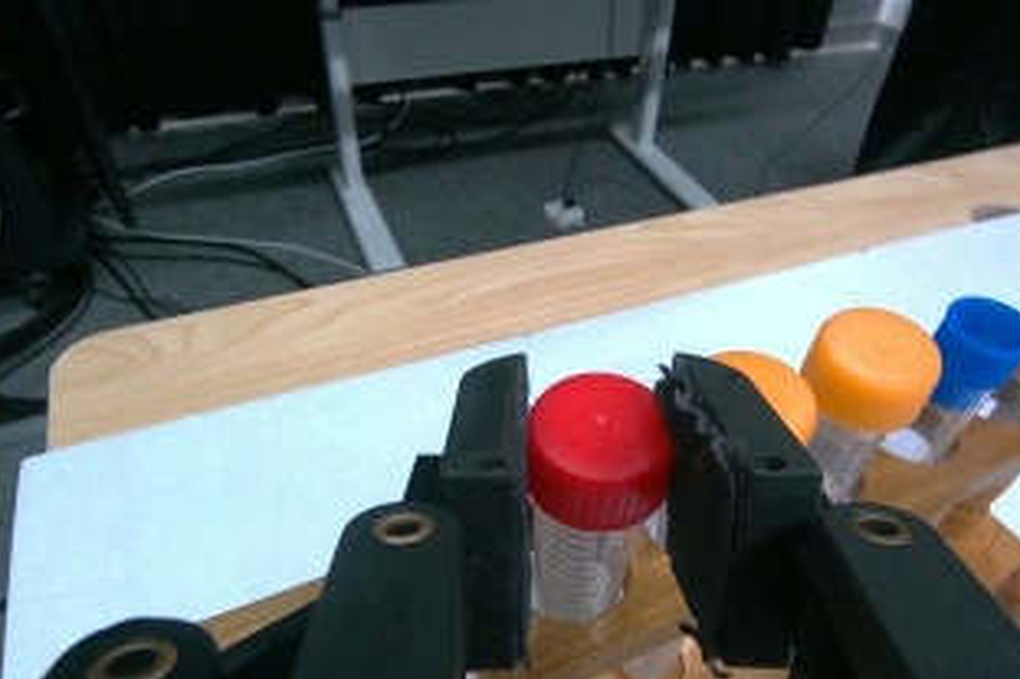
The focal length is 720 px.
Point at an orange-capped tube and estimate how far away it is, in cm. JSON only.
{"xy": [870, 369], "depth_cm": 11.8}
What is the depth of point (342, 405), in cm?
28.5
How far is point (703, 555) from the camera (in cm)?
8.3
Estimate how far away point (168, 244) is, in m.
1.48
